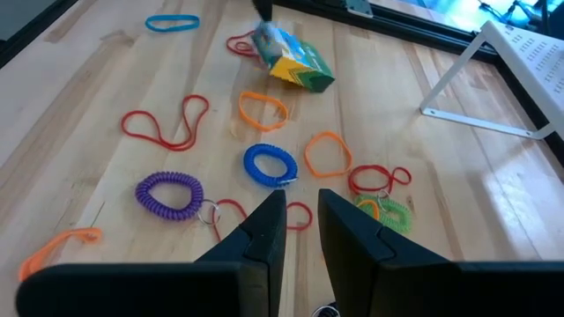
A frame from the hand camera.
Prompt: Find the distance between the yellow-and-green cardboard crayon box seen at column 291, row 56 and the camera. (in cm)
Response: approximately 32.3 centimeters

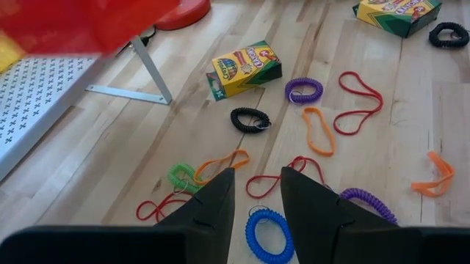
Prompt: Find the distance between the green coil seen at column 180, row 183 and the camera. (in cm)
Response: approximately 30.3 centimeters

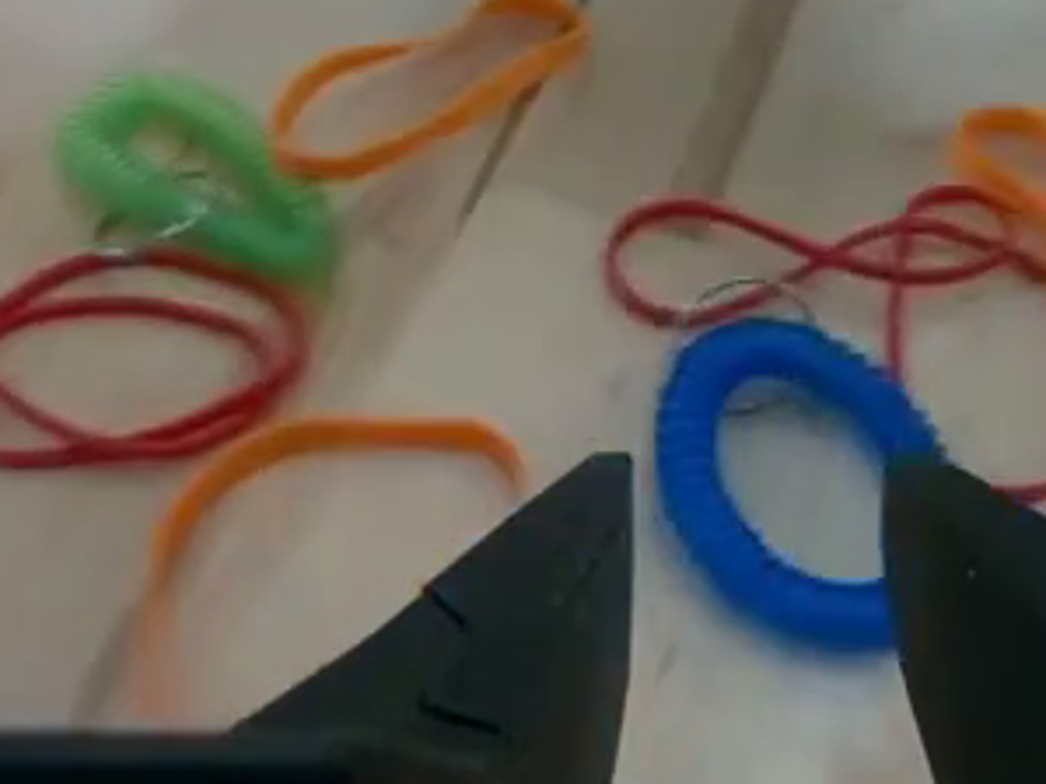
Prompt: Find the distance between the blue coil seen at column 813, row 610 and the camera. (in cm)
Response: approximately 16.7 centimeters

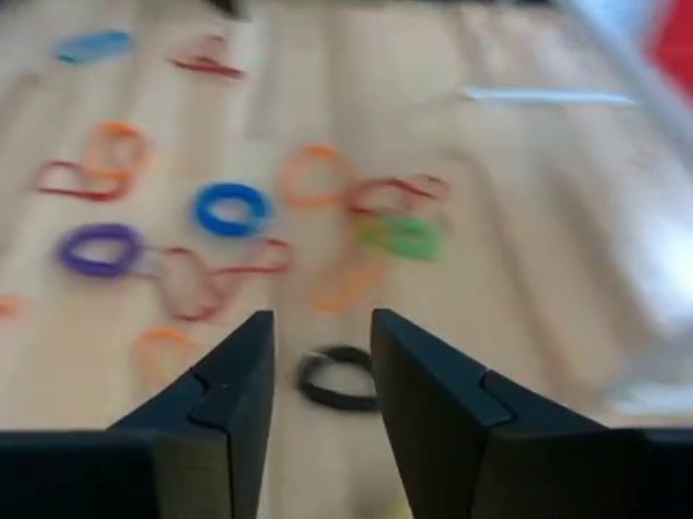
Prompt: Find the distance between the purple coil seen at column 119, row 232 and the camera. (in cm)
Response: approximately 32.5 centimeters

